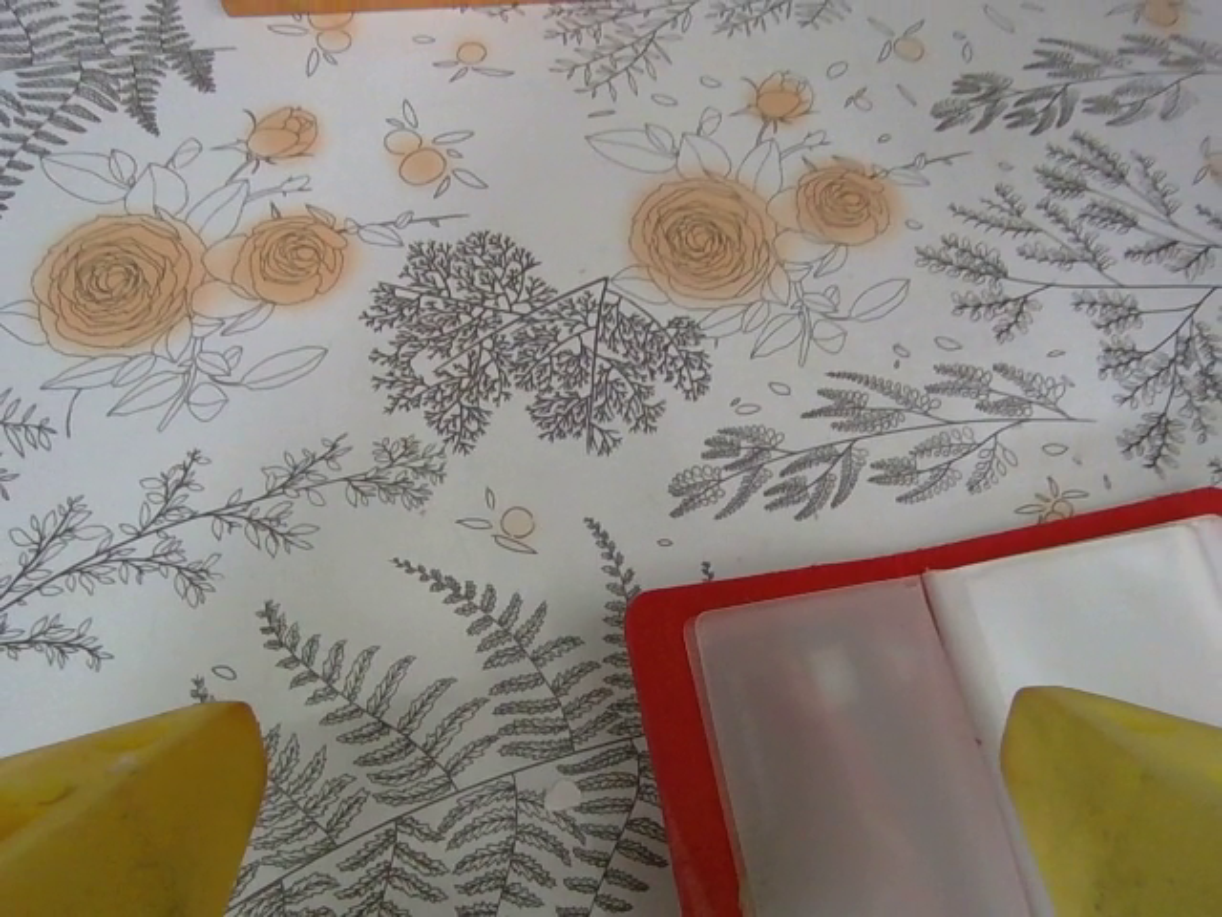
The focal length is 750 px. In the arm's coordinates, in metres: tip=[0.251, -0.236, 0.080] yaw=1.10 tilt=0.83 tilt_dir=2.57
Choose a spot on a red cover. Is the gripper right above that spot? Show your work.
Red cover: at (659, 616)
Where the gripper would land: (598, 740)
Offset right in the picture: about 0.012 m
Offset up in the picture: about 0.024 m
Picture right, in the arm's axes = (cos(yaw), sin(yaw)) = (cos(1.10), sin(1.10)) = (0.454, 0.891)
Picture up, in the arm's axes = (-sin(yaw), cos(yaw)) = (-0.891, 0.454)
Move = offset right * picture right + offset up * picture up = 0.012 * (0.454, 0.891) + 0.024 * (-0.891, 0.454) = (-0.016, 0.022) m
New position = tip + move = (0.251, -0.236) + (-0.016, 0.022) = (0.235, -0.214) m
Distance to move = sqrt((-0.016)^2 + 0.022^2) = 0.027 m
Lined up (within 0.02 m)? 0.027 >= 0.02, so no
